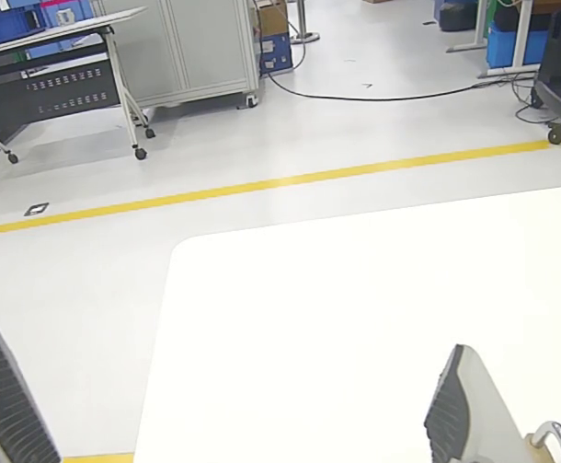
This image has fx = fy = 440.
Prompt: The point at (324,28) is how far from the camera? Give it in cm. Just the number.
Response: 473

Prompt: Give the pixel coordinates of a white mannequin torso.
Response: Not in the image

Prompt: between the point at (465,0) and the bench at pixel (360,320) which is further from camera
Response: point at (465,0)

